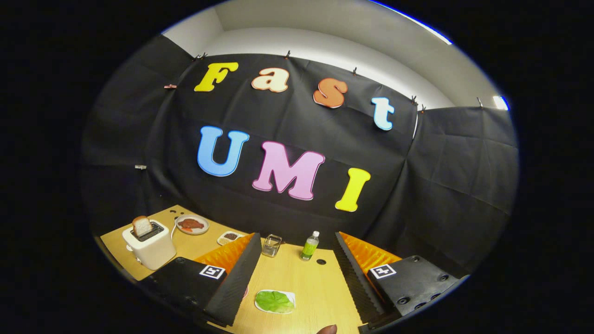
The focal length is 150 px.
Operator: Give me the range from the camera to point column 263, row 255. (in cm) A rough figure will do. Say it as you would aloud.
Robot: sixty-three centimetres
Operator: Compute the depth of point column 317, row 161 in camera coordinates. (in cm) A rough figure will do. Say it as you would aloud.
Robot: eighty-four centimetres
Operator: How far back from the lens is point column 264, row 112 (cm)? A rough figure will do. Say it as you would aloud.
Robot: eighty-one centimetres
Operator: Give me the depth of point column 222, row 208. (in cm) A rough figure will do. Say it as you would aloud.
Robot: eighty-three centimetres
